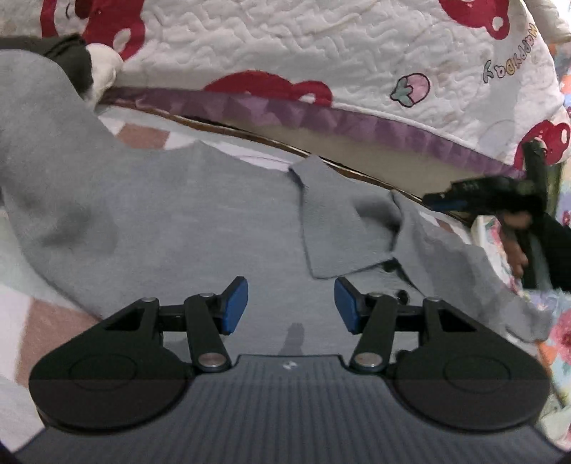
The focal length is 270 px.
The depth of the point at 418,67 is 13.6 inches.
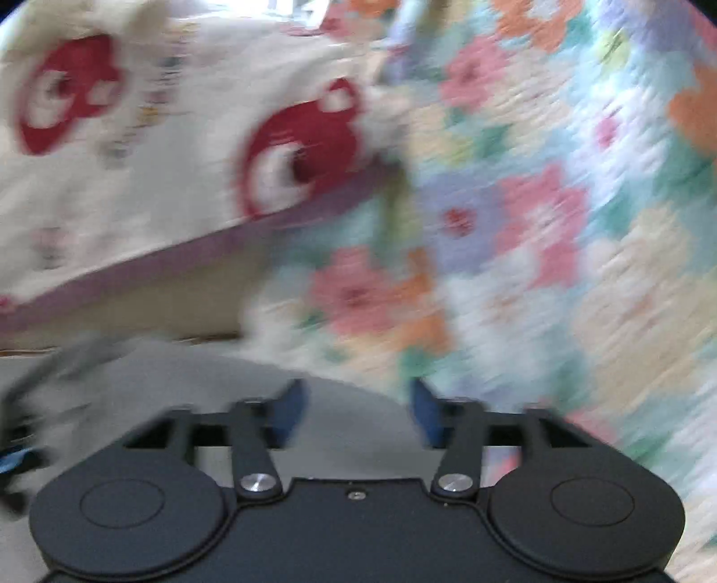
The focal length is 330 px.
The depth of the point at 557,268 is 12.8 inches.
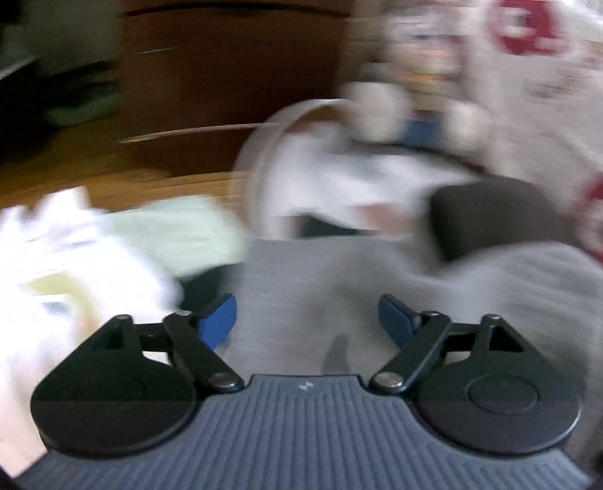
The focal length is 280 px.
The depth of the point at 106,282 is 7.6 inches.
